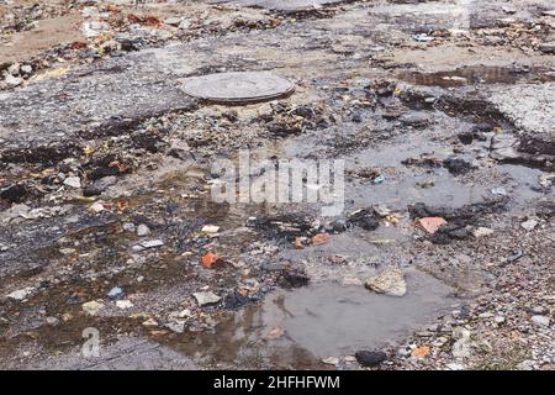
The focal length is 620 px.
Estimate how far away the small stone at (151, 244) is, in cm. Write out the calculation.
Edges: (139, 245), (163, 242)
True size ≈ 13.2 cm
Size in pixels = √((163 - 139)² + (245 - 242)²) = 24 px
Distance from the camera = focal length × true size / size in pixels = 620 × 13.2 / 24 = 341.0 cm
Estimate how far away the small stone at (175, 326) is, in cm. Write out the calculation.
Edges: (164, 324), (185, 325)
True size ≈ 9.3 cm
Size in pixels = √((185 - 164)² + (325 - 324)²) = 21 px
Distance from the camera = focal length × true size / size in pixels = 620 × 9.3 / 21 = 274.6 cm
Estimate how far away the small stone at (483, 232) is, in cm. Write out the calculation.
Edges: (472, 233), (494, 230)
True size ≈ 12.2 cm
Size in pixels = √((494 - 472)² + (233 - 230)²) = 22 px
Distance from the camera = focal length × true size / size in pixels = 620 × 12.2 / 22 = 343.8 cm
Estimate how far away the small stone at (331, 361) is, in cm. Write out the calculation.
Edges: (321, 359), (339, 363)
True size ≈ 7.5 cm
Size in pixels = √((339 - 321)² + (363 - 359)²) = 18 px
Distance from the camera = focal length × true size / size in pixels = 620 × 7.5 / 18 = 258.3 cm
